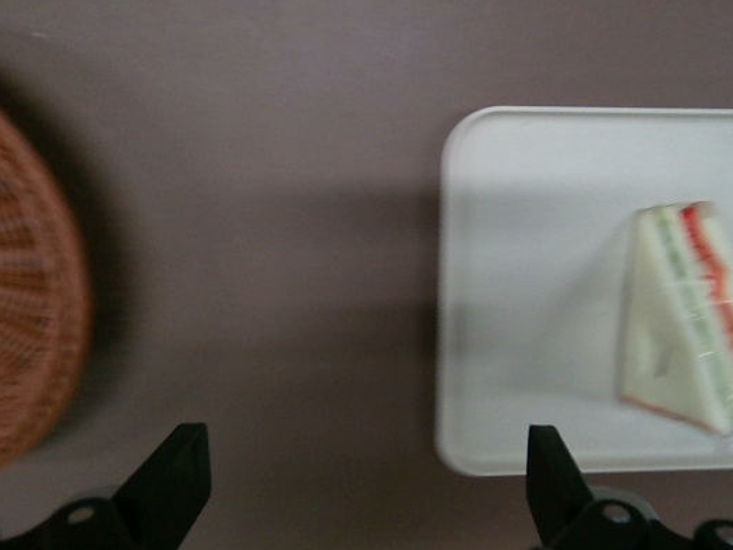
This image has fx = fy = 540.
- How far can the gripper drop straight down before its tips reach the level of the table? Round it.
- roughly 21 centimetres
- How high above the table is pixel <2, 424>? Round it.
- roughly 4 centimetres
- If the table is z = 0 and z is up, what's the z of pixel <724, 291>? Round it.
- roughly 7 centimetres
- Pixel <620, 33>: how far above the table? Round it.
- roughly 0 centimetres
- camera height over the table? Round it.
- roughly 35 centimetres
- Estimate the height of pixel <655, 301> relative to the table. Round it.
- roughly 4 centimetres
